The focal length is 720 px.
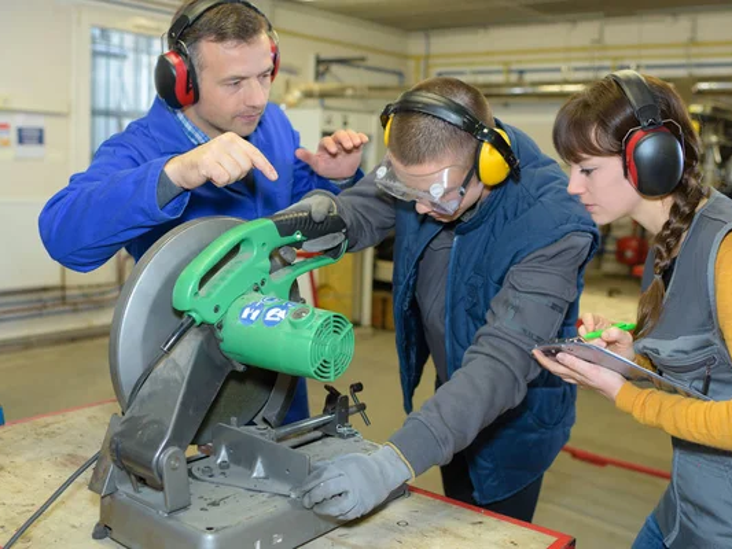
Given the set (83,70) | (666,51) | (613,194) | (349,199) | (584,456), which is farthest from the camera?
(666,51)

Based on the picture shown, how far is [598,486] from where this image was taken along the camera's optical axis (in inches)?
137

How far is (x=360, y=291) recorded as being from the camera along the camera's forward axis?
648cm

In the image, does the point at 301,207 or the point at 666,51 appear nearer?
the point at 301,207

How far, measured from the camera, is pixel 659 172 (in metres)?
1.18

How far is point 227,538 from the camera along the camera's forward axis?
103cm

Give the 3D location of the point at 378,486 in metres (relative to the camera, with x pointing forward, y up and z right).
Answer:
(1.08, -0.32, 0.02)

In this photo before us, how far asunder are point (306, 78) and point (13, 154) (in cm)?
335

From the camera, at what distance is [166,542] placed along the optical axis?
105 cm

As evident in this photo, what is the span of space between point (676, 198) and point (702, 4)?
6.66 meters

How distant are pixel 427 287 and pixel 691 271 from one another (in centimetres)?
60

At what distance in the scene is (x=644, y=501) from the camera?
333 centimetres

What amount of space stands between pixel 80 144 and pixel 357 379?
273 centimetres

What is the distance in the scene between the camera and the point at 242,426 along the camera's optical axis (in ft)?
4.31

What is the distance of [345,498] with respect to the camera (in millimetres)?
1054

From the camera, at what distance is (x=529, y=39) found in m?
8.12

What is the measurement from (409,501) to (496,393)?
0.27 meters

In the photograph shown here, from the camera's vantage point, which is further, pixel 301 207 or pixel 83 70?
pixel 83 70

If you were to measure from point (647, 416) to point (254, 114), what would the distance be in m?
1.03

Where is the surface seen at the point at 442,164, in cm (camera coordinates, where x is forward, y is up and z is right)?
(132, 20, 14)

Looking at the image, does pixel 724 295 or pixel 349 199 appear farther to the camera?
pixel 349 199

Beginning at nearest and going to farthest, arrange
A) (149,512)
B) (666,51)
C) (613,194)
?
(149,512), (613,194), (666,51)

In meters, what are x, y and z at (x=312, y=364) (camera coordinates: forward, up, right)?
(1.09, -0.14, -0.08)
